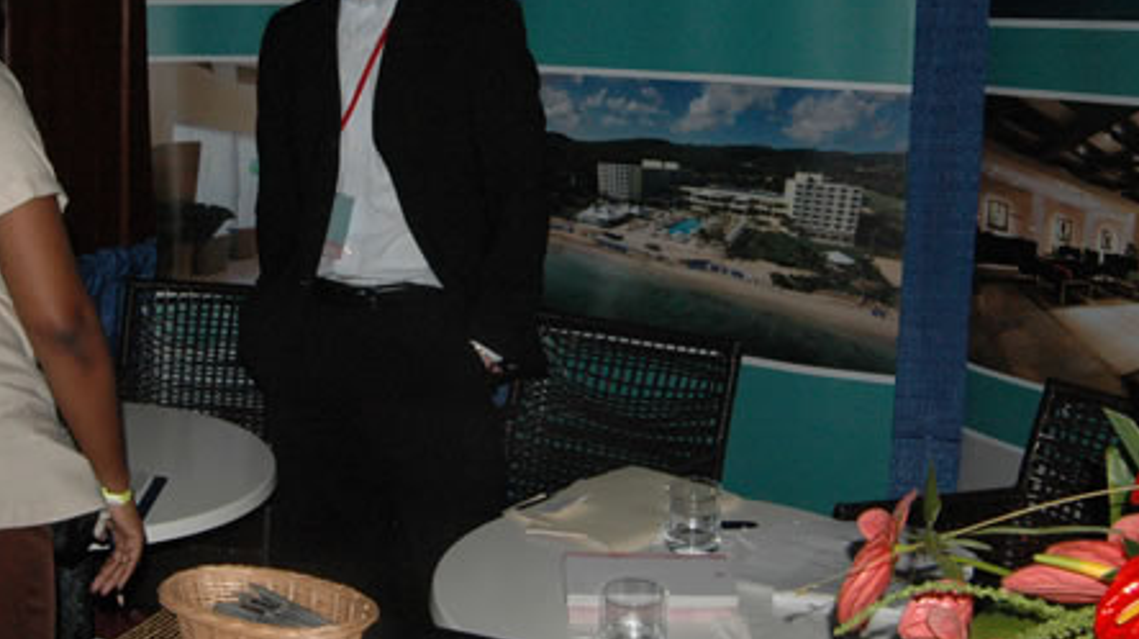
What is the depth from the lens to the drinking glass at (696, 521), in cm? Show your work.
Opposite edges: (692, 479), (692, 555)
Actual size across the line of sight: about 10.3 cm
Size in pixels = 555 - 479 = 76 px
Focal length: about 1510 px
Distance from the camera = focal length * actual size / size in pixels = 1510 * 10.3 / 76 = 204.6 cm
